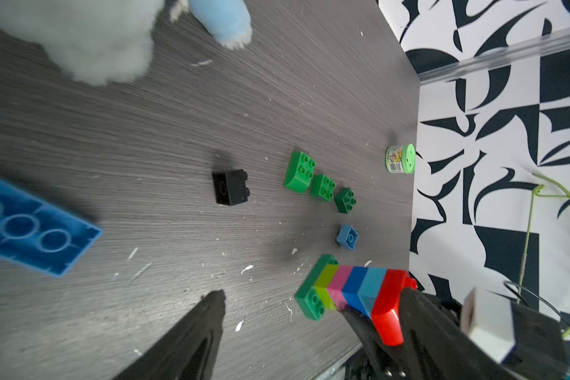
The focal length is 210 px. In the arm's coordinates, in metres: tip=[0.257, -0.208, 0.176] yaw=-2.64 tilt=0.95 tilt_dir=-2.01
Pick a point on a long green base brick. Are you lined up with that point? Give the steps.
Long green base brick: at (309, 301)
Spot straight below the gripper: (183, 243)
Offset right in the image ≈ 0.104 m
Offset up in the image ≈ -0.066 m
Image right, in the arm's axes = (cos(yaw), sin(yaw)) = (cos(-2.64), sin(-2.64)) = (-0.877, -0.481)
Image up, in the arm's axes = (-sin(yaw), cos(yaw)) = (0.481, -0.877)
Move = offset right × image right + offset up × image up = 0.104 × (-0.877, -0.481) + (-0.066) × (0.481, -0.877) = (-0.123, 0.008) m
Target = tip + move = (0.257, -0.208) + (-0.123, 0.008) = (0.134, -0.200) m
Length of the move = √((-0.123)² + 0.008²) = 0.123 m
Lined up (within 0.02 m)? 0.123 ≥ 0.02, so no
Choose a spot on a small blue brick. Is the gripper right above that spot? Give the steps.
Small blue brick: at (347, 236)
Spot straight below the gripper: (183, 243)
Offset right in the image ≈ 0.248 m
Offset up in the image ≈ -0.028 m, ignoring height (the point only appears above the landing spot because of the viewpoint)
Image right, in the arm's axes = (cos(yaw), sin(yaw)) = (cos(-2.64), sin(-2.64)) = (-0.877, -0.481)
Image up, in the arm's axes = (-sin(yaw), cos(yaw)) = (0.481, -0.877)
Move = offset right × image right + offset up × image up = 0.248 × (-0.877, -0.481) + (-0.028) × (0.481, -0.877) = (-0.231, -0.095) m
Target = tip + move = (0.257, -0.208) + (-0.231, -0.095) = (0.026, -0.303) m
Length of the move = √((-0.231)² + (-0.095)²) = 0.250 m
Lined up (within 0.02 m)? 0.250 ≥ 0.02, so no
